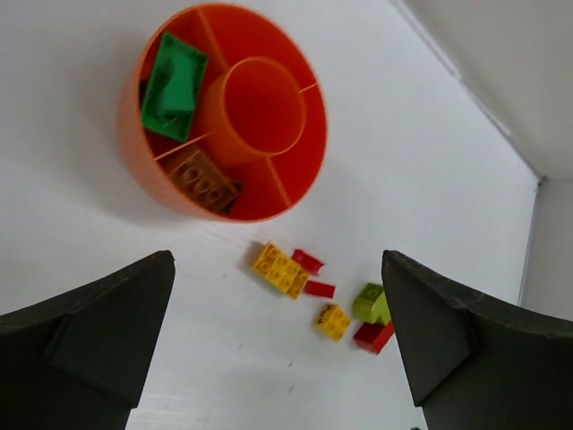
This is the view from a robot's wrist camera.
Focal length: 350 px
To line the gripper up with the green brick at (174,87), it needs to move 0.06 m left.
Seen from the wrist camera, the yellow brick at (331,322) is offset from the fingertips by 0.05 m right.
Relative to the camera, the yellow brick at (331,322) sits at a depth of 0.39 m.
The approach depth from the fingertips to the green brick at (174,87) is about 0.11 m.
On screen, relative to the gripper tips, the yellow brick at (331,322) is lower.
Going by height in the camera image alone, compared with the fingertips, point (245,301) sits lower.
